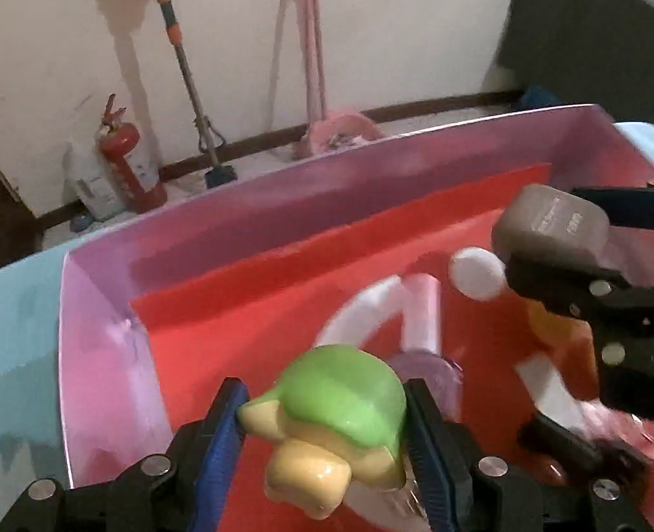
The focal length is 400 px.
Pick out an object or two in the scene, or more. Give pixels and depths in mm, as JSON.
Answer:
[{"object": "mop", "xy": [175, 33], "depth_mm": 760}, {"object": "fire extinguisher", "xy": [129, 159], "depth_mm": 1026}, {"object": "grey case", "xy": [551, 224], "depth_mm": 130}, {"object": "pink box", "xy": [100, 340], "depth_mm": 157}]

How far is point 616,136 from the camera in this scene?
19.0 centimetres

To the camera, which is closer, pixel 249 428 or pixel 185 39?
pixel 249 428

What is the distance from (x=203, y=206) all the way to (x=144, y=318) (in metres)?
0.067

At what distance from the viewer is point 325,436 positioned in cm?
8.8

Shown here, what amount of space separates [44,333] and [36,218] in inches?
51.22

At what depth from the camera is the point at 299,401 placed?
0.303 feet

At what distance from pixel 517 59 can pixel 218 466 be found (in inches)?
61.66

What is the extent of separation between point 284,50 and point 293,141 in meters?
0.345

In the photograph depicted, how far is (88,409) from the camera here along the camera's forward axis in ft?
0.415

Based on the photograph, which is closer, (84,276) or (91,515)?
(91,515)

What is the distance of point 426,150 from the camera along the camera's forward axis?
18.7 centimetres

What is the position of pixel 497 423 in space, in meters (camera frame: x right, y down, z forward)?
(0.081, 0.073, 0.166)

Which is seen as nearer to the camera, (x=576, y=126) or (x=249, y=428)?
(x=249, y=428)

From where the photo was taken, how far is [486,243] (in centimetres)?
21.7

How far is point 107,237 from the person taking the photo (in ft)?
0.502

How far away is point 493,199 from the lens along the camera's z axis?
0.725 feet

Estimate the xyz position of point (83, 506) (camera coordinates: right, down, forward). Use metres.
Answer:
(-0.051, 0.050, 0.061)
